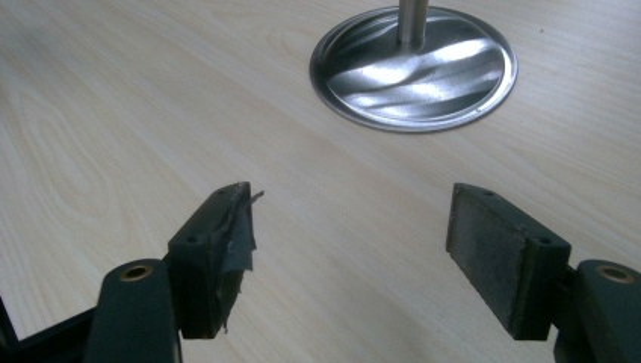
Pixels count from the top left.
(1) depth from camera for pixel (304, 344)
Solution: 14.7 centimeters.
(2) Can you tell how far pixel (552, 24) is from the camera?
Solution: 25.0 centimeters.
(3) Calculate the distance from pixel (552, 24) to pixel (353, 64).
Solution: 15.9 centimeters.
(4) So how far away from us is pixel (123, 188) in this picture?
Solution: 20.8 centimeters.
